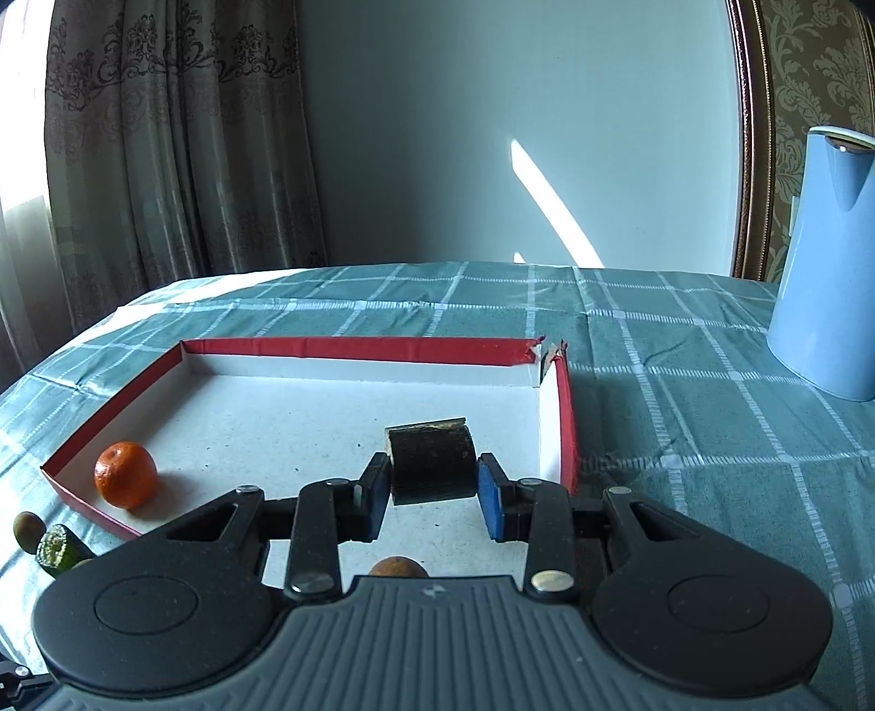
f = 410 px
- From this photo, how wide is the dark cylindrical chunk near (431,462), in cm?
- roughly 2.7 cm
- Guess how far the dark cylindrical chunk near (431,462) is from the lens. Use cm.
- 12.8 cm from the camera.
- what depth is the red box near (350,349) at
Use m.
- Close to 0.297 m.
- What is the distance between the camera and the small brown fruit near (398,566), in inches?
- Maybe 5.7 in.
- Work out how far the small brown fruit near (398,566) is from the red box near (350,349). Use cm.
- That's roughly 18.3 cm.
